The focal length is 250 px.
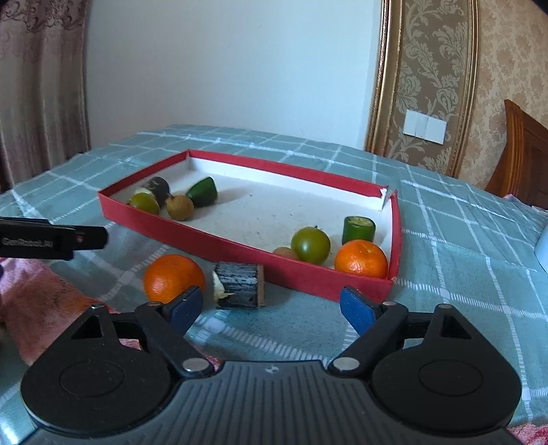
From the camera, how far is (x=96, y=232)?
16.9 cm

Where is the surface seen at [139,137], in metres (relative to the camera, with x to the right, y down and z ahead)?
(-0.365, -0.251, 0.613)

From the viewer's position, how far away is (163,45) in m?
0.743

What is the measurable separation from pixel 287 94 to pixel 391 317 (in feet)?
2.953

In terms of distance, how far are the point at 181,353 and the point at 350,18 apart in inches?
39.92

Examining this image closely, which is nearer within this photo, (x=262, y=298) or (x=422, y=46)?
(x=262, y=298)

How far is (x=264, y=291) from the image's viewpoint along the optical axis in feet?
0.644

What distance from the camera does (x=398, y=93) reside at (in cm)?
69.4

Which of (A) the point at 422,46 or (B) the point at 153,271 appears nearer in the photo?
(B) the point at 153,271

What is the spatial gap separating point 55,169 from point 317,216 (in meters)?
0.558

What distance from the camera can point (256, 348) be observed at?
15.2 cm

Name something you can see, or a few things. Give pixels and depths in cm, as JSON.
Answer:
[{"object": "dark cut chunk", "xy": [237, 284], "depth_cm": 16.2}, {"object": "checked bench", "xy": [445, 239], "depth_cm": 28.5}]

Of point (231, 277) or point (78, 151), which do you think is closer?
point (231, 277)

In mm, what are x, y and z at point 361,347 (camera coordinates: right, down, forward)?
(25, 33, 63)

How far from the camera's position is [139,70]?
2.611ft

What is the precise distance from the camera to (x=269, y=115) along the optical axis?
2.851ft

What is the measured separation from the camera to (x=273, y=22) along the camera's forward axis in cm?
68.6

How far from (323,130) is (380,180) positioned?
0.507 metres
